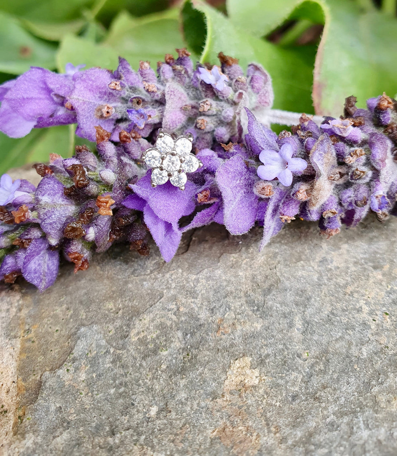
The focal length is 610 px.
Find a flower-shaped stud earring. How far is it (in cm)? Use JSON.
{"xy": [171, 159], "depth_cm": 10.4}
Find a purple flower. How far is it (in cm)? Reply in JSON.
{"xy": [280, 165], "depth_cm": 10.2}
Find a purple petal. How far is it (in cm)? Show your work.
Position in the image: (237, 195)
Endpoints: (232, 156), (242, 233)
Size in the image = sqrt((242 - 232)^2 + (233 - 156)^2) = 78 px
Actual size ≈ 1.3 cm
Depth = focal length * actual size / size in the image = 610 * 1.3 / 78 = 10.2 cm
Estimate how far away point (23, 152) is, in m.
0.17
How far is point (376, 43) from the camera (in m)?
0.14
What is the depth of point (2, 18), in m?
0.16
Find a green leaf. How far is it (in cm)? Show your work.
Position in the image: (145, 36)
Endpoints: (104, 42), (180, 32)
Size in the image = sqrt((180 - 104)^2 + (42 - 32)^2) = 77 px
Actual size ≈ 1.9 cm
Depth = focal length * actual size / size in the image = 610 * 1.9 / 77 = 15.1 cm
